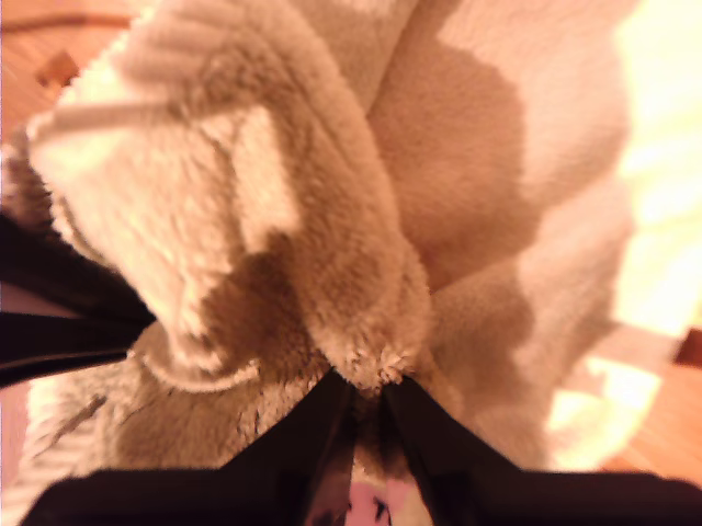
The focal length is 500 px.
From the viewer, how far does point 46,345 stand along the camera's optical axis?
0.433 feet

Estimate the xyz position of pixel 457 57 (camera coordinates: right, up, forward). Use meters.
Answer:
(0.024, 0.049, 0.120)

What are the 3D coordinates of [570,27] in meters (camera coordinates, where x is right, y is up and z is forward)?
(0.048, 0.053, 0.112)

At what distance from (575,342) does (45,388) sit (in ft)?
0.501

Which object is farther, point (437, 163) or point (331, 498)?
point (437, 163)

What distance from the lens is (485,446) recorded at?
0.281 feet

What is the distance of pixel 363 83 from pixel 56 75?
12.0 cm

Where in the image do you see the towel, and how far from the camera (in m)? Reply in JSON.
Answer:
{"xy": [330, 219], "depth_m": 0.108}

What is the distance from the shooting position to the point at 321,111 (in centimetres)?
10.2

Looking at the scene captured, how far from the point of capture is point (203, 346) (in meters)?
0.117

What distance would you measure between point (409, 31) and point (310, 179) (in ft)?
0.151

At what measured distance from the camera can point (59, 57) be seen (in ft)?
0.554

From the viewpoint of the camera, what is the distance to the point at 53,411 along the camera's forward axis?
0.148 metres

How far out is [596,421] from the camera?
13.6cm

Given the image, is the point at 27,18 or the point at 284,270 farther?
the point at 27,18

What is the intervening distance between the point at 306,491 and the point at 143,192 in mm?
68

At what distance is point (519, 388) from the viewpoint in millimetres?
140

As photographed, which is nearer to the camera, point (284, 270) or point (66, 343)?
point (284, 270)
